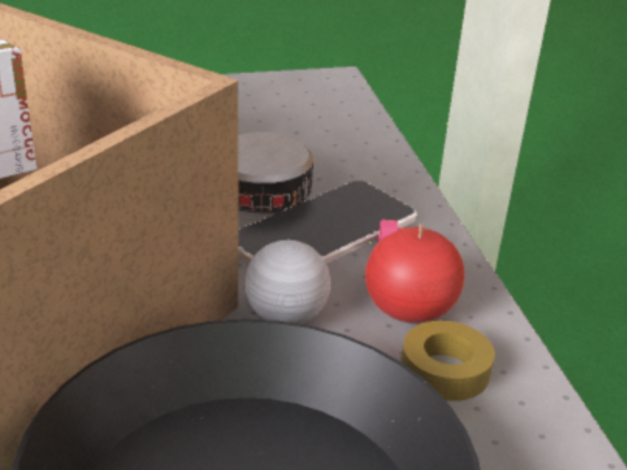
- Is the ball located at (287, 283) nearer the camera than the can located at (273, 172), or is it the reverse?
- The ball.
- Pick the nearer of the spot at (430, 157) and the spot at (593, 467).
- The spot at (593, 467).
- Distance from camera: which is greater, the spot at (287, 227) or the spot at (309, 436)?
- The spot at (287, 227).
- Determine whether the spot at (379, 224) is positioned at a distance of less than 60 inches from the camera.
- Yes.
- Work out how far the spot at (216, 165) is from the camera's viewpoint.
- Around 22.5 inches.
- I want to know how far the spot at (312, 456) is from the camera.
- Around 20.8 inches.
